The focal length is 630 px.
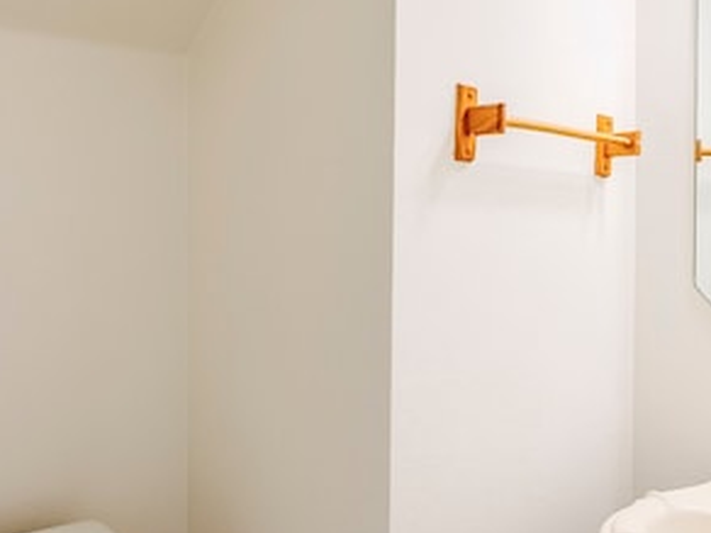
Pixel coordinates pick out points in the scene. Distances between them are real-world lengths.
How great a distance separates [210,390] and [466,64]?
3.04 ft

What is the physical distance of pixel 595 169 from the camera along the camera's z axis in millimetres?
1223

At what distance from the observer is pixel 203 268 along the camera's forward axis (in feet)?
4.85

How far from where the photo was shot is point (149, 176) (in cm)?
148

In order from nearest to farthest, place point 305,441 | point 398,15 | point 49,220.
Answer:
point 398,15 < point 305,441 < point 49,220

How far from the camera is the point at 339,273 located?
1.02 m

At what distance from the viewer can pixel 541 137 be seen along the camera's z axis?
1.12 m

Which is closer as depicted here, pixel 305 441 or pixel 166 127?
pixel 305 441

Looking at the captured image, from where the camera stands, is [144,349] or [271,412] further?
[144,349]

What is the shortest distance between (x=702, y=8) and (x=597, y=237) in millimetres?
473

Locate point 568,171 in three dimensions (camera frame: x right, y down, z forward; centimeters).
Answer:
(39, -18, 118)

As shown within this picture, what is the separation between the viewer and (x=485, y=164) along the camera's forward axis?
1.04 metres

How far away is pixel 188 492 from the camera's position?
1588mm

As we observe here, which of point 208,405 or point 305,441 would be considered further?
point 208,405

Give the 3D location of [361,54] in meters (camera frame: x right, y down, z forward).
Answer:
(0.01, -0.33, 0.96)

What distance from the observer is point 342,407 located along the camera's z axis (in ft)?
3.39

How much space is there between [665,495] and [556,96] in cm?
69

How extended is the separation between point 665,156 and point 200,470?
1.24 metres

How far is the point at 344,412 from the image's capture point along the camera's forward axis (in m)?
1.03

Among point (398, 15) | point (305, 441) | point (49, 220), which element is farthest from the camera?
point (49, 220)

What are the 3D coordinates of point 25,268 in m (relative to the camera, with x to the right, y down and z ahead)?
(-0.72, 0.00, 1.33)

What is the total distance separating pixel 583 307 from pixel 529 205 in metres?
0.26

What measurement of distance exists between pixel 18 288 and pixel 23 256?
0.23ft
